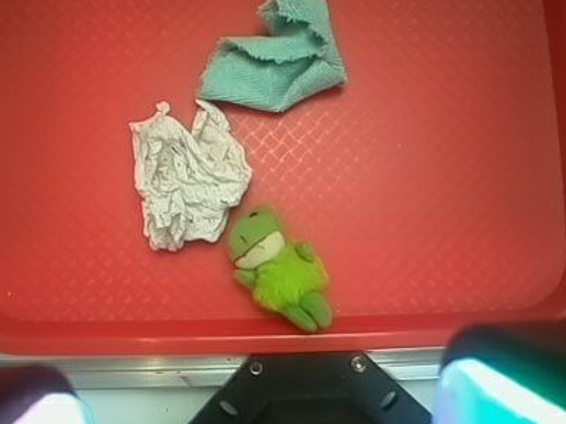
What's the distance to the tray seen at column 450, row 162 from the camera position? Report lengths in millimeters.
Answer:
~300 mm.
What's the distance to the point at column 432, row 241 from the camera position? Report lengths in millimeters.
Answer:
~294 mm.
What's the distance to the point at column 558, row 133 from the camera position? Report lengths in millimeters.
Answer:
~306 mm.
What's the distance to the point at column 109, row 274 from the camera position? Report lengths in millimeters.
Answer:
~283 mm.
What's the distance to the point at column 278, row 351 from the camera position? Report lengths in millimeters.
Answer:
~270 mm.
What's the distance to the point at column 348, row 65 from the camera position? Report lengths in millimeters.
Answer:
~304 mm.
